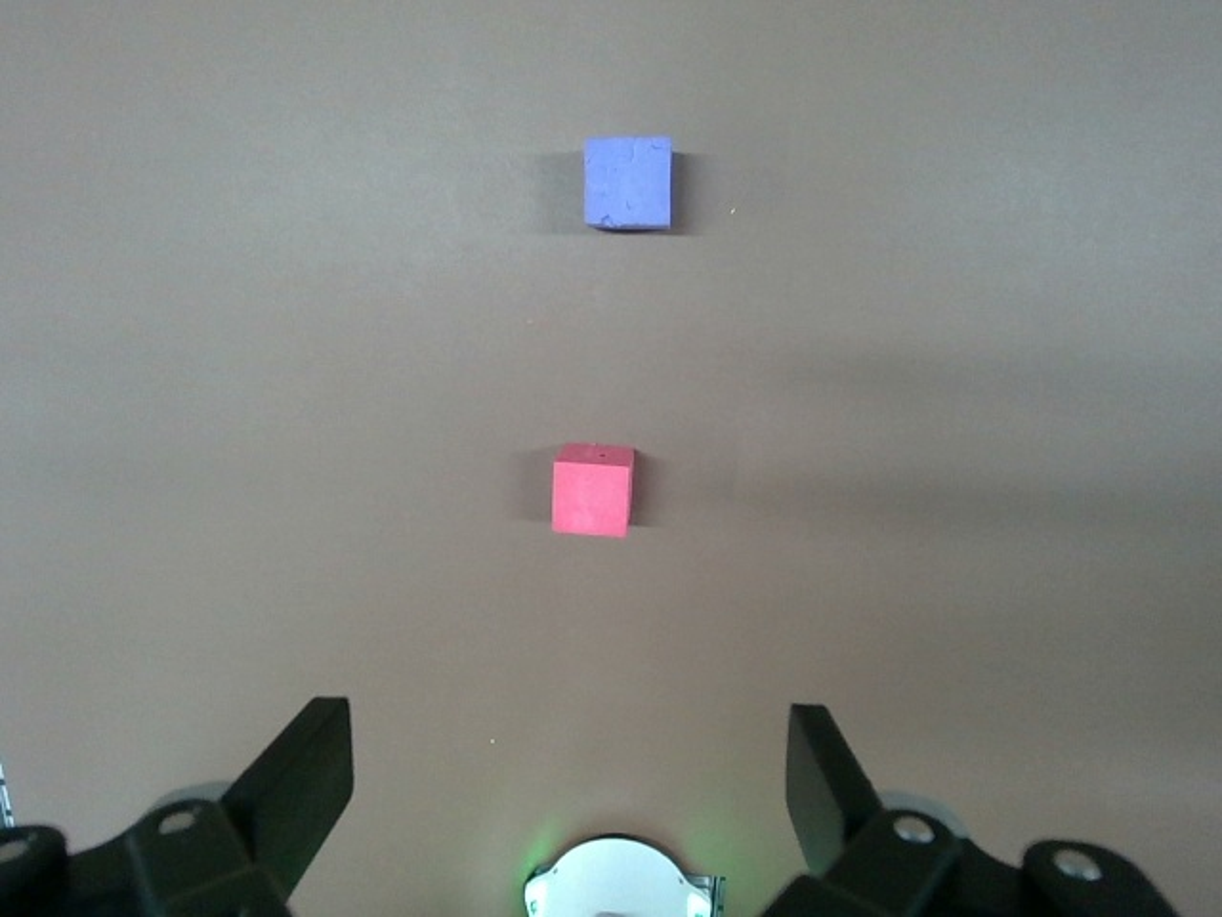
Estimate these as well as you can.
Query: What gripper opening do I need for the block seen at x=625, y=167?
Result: Around 6 cm, I'd say.
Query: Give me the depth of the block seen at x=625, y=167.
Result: Maybe 52 cm.
